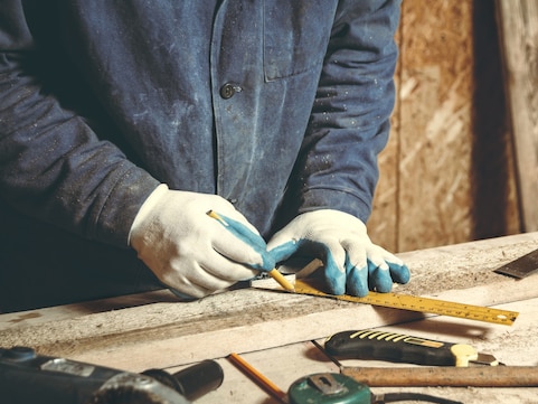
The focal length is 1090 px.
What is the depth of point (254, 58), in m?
1.388
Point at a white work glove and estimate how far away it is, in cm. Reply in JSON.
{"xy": [196, 242], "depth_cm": 123.4}
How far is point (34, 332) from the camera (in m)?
1.161
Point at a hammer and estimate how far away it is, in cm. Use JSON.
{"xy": [479, 376], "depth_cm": 107.8}
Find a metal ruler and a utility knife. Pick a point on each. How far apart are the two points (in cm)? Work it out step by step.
Metal ruler: at (418, 306), depth ≈ 122.3 cm
Utility knife: at (403, 349), depth ≈ 112.3 cm
Gap across the image ≈ 4.4 cm
Depth gap = 122.3 - 112.3 = 10.0 cm
Straight-line distance = √(gap across the image² + depth gap²) = √(4.4² + 10.0²) = 10.9 cm
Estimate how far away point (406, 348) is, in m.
1.123
